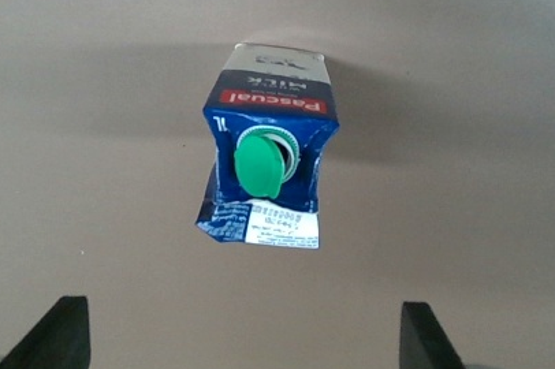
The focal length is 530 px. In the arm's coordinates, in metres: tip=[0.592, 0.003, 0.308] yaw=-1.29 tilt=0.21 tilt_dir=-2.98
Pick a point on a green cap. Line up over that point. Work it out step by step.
Green cap: pixel (261, 168)
Spot straight below the gripper: (262, 196)
Offset right in the picture ≈ 0.000 m
Offset up in the picture ≈ 0.015 m
Picture right, in the arm's axes = (cos(yaw), sin(yaw)) = (cos(-1.29), sin(-1.29)) = (0.277, -0.961)
Picture up, in the arm's axes = (-sin(yaw), cos(yaw)) = (0.961, 0.277)
Move = offset right · picture right + offset up · picture up = 0.000 · (0.277, -0.961) + 0.015 · (0.961, 0.277) = (0.014, 0.004) m
Goal = tip + move = (0.592, 0.003) + (0.014, 0.004) = (0.606, 0.007) m
Length of the move = √(0.014² + 0.004²) = 0.015 m
Already lined up (within 0.02 m)? 0.015 < 0.02, so yes
